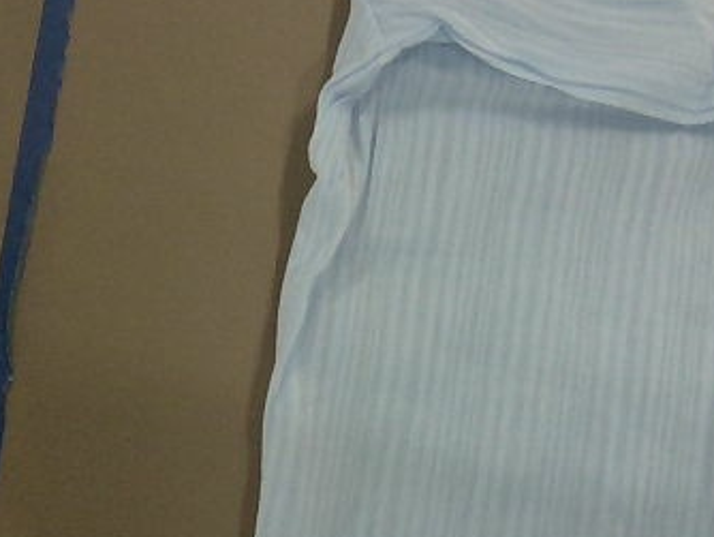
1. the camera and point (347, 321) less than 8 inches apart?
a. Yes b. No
b.
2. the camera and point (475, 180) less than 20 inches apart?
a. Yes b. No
a.
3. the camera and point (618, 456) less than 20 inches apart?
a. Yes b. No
a.
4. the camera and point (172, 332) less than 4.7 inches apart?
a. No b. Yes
a.
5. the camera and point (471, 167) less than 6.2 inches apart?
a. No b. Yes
a.
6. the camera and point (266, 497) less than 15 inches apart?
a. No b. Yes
b.
